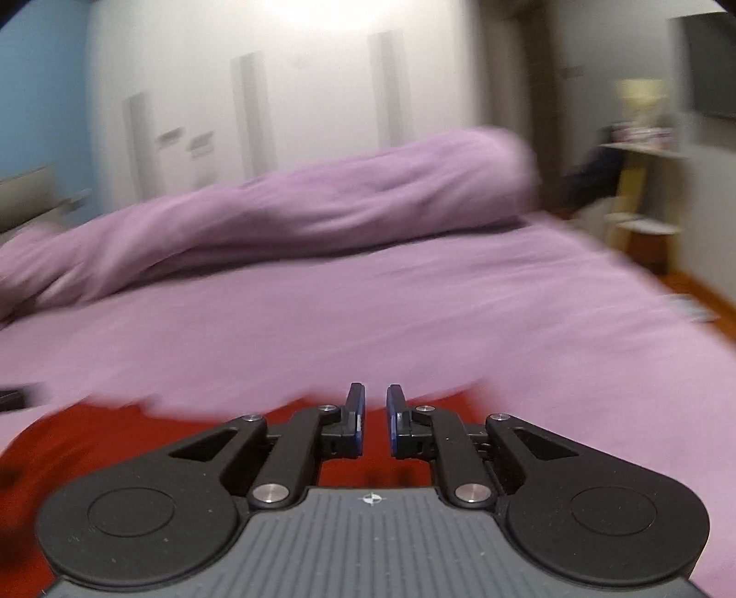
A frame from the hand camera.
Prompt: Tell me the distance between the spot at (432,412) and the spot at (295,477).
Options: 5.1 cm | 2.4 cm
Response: 5.1 cm

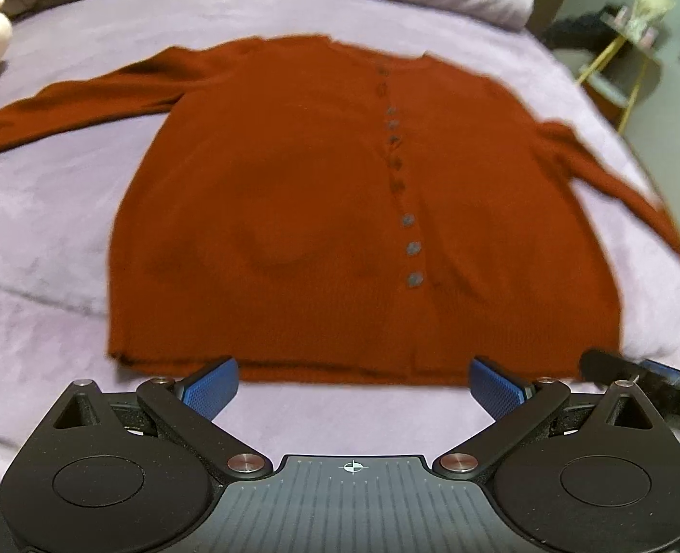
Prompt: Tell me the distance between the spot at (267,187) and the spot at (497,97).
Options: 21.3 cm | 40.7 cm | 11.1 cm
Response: 40.7 cm

